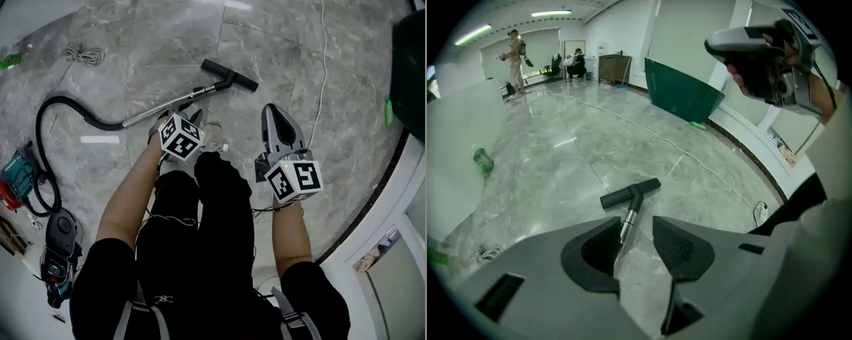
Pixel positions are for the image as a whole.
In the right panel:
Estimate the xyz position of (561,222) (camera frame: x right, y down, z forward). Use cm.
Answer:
(-28.1, 20.1, 28.4)

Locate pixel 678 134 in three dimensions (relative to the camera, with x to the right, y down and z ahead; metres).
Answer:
(0.368, -0.306, 0.870)

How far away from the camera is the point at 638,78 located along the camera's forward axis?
1.897 metres

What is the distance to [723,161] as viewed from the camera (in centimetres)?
77.8

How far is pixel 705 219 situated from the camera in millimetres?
399

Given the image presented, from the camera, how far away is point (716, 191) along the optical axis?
52.0cm

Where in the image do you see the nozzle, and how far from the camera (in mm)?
(630, 191), 371 mm

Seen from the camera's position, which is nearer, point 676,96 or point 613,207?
point 613,207

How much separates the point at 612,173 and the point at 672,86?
4.215 feet

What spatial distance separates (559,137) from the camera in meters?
0.553

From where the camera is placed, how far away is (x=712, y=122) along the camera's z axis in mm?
1356

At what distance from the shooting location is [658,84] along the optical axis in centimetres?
109.8

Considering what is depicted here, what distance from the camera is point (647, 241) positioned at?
0.310 meters

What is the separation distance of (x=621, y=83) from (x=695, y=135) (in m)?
2.380

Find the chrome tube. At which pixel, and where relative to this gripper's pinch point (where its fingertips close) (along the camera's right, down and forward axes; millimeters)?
(628,219), offset (-41, 113, 185)

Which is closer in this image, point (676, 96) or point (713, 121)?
point (676, 96)

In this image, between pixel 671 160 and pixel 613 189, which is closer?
pixel 613 189

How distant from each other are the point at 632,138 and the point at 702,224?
646 millimetres

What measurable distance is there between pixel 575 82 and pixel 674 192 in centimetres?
365.3
